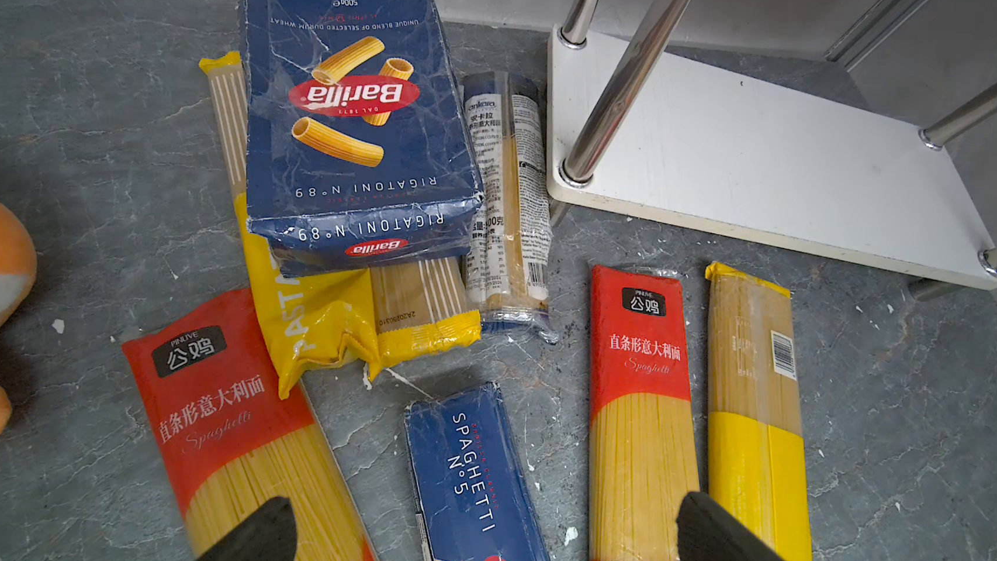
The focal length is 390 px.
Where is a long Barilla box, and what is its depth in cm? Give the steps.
Position in the image: (366, 190)
Edge pixels: (248, 130), (463, 120)
Size in pixels = sqrt((463 - 248)**2 + (130 - 120)**2) = 215 px
True size ~ 13.7 cm
Distance from the camera = focal length * true size / size in pixels = 390 * 13.7 / 215 = 24.9 cm
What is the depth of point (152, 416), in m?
0.240
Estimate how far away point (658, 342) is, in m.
0.329
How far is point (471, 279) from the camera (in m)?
0.322
